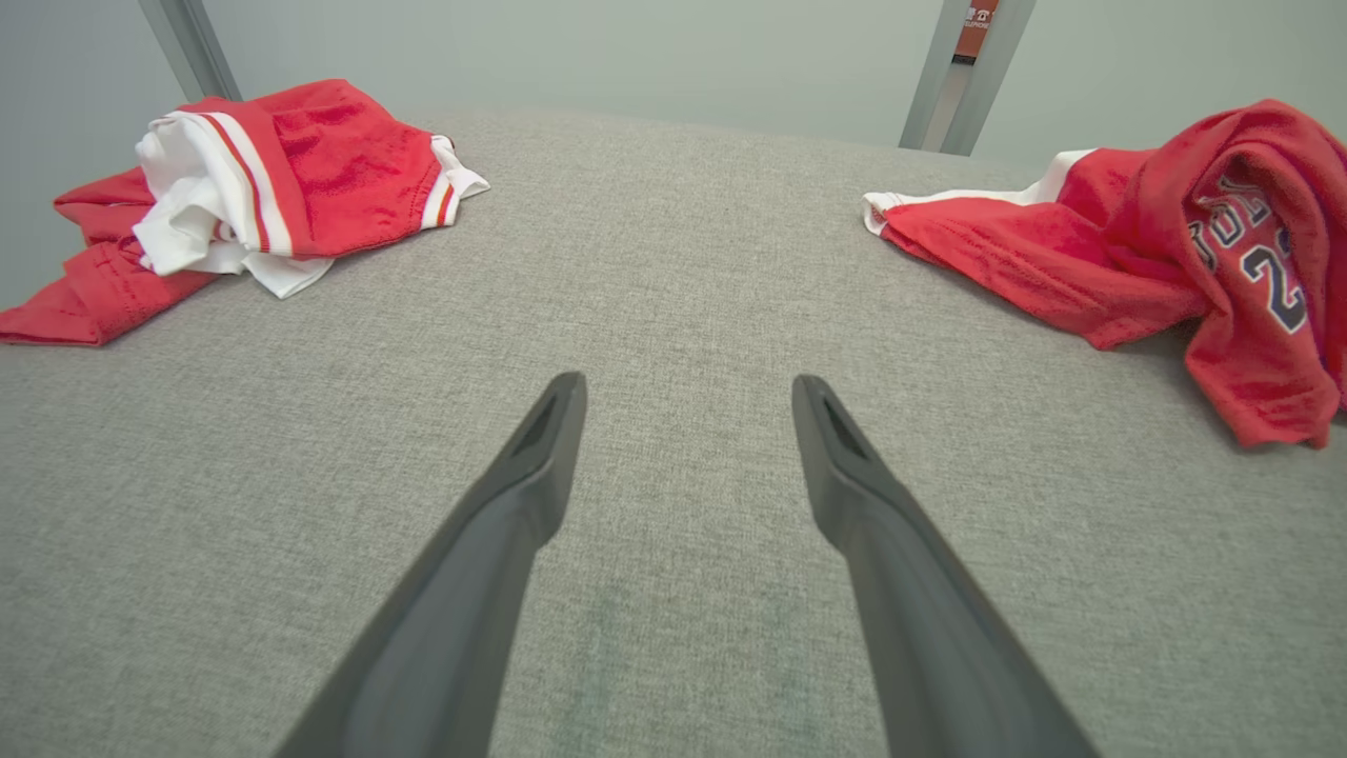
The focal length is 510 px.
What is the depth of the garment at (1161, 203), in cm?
19.7
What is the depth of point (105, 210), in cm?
26.6
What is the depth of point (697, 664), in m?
0.138
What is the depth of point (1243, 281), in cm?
17.7
